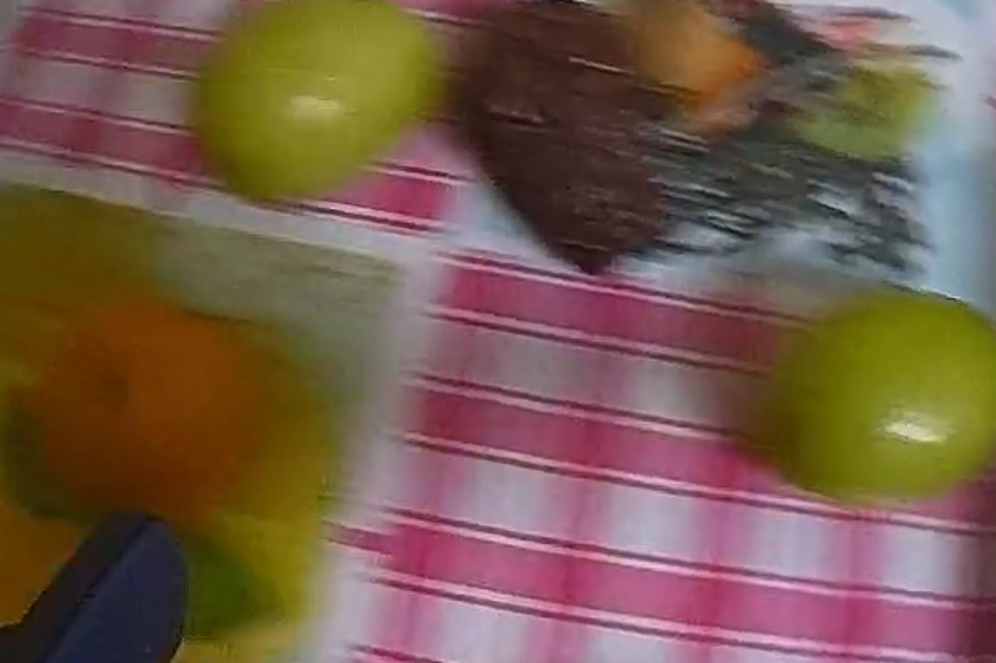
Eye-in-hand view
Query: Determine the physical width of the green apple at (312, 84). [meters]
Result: 0.048 meters
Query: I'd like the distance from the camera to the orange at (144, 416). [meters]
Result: 0.154 meters
